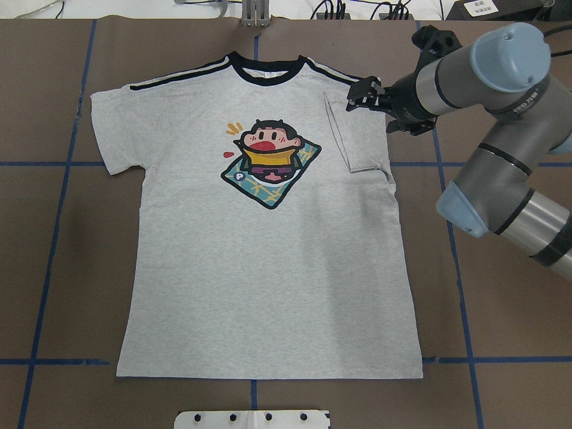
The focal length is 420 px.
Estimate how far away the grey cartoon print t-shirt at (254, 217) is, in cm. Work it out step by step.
Physical span ≈ 71.1 cm
Endpoints: (238, 56), (270, 378)
Apparent span = √((270 - 238)² + (378 - 56)²) = 324 px
Distance = focal length × physical span / apparent span = 420 × 71.1 / 324 = 92.2 cm
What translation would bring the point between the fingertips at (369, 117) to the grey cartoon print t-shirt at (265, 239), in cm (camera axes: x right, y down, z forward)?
-19.4, 23.2, 5.8
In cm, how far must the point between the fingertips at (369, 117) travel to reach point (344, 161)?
14.4
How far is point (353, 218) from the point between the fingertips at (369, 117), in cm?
20.7
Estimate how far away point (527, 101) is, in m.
0.507
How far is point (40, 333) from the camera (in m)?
0.769
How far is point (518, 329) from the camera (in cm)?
78.8
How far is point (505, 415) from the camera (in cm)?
73.3
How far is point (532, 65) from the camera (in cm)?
46.7
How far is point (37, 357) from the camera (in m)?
0.759
